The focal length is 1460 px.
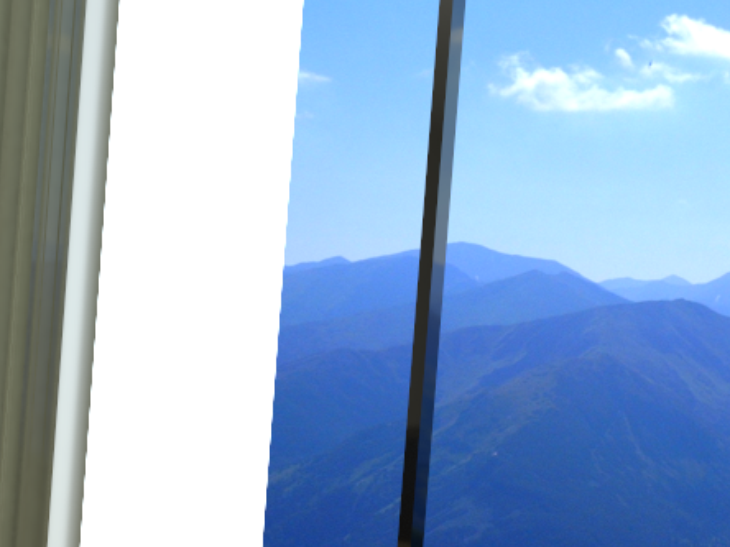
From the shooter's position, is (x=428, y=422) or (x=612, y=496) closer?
(x=428, y=422)

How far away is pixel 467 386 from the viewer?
10522mm

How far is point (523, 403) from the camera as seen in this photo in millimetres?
10455

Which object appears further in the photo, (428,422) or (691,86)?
(691,86)

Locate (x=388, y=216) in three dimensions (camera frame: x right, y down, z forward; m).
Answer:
(0.16, -0.41, 10.60)

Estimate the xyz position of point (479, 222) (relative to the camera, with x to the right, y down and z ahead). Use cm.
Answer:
(80, -36, 1057)

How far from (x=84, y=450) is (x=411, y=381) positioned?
1.09 meters

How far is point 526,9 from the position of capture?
10.6m

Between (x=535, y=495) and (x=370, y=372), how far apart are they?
4.74 ft

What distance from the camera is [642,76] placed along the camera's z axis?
10393mm

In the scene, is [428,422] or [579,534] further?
[579,534]

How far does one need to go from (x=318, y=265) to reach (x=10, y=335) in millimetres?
5847

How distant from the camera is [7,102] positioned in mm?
4813

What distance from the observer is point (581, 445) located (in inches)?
407

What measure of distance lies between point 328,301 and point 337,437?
987 mm

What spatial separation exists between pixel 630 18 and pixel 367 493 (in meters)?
3.79

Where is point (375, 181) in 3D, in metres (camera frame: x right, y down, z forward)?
(0.07, -0.66, 10.60)

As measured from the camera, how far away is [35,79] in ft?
15.7

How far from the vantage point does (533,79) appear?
10.6m

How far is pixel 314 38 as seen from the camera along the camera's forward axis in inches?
416

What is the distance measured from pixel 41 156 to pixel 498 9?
6.34 metres
